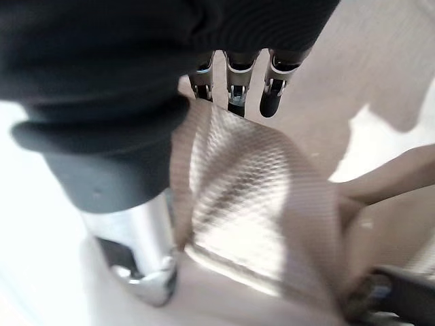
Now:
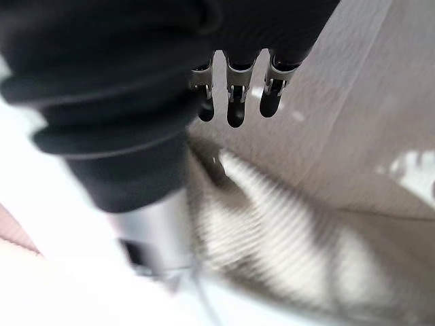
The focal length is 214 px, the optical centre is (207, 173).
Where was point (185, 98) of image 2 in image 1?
on the gripper
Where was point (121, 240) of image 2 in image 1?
on the gripper
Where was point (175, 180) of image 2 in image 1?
on the gripper
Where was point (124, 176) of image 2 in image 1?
on the gripper
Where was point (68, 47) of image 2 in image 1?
on the gripper
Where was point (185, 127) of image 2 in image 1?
on the gripper
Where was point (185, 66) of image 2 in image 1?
on the gripper
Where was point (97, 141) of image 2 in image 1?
on the gripper
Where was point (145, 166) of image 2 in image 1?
on the gripper
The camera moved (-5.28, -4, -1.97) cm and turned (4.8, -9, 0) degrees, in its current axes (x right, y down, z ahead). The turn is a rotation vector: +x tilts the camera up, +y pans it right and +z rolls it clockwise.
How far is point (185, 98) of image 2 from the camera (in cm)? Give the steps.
Match in image 1: it moves with the camera, so can't triangulate
Depth by eye ≈ 6.8 cm
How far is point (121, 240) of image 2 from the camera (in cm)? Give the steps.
Match in image 1: it moves with the camera, so can't triangulate
Depth by eye ≈ 10.0 cm
